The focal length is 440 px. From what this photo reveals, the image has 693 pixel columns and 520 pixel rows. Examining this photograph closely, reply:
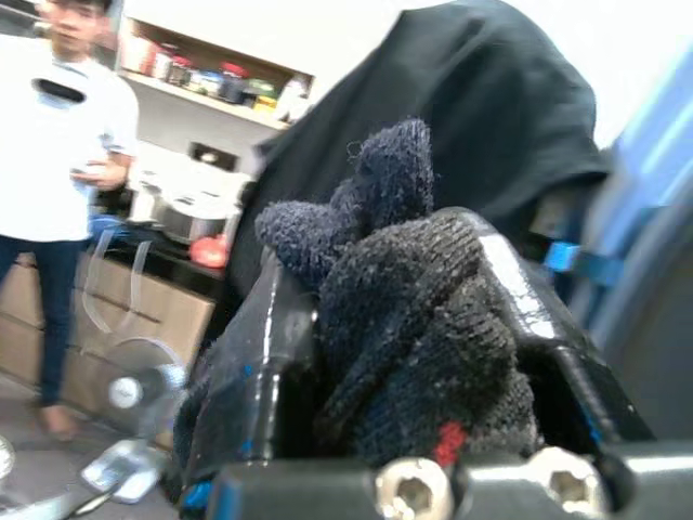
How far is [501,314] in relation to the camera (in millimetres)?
60

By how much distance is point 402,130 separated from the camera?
0.073m

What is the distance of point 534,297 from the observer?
0.209 feet

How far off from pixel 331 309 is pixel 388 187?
23mm

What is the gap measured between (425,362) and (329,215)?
2.9 cm

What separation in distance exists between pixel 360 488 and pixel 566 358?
0.032m

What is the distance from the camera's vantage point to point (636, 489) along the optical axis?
0.188 ft

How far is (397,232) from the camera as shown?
0.062 meters

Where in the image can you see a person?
(60, 195)

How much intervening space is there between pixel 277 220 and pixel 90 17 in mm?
1407

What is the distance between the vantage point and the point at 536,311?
0.203 feet

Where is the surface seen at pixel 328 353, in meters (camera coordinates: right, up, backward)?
(-0.003, -0.014, -0.061)

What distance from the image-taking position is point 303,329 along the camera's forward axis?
61mm

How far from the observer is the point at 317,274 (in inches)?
2.63

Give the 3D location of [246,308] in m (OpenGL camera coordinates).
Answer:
(-0.015, -0.008, -0.067)
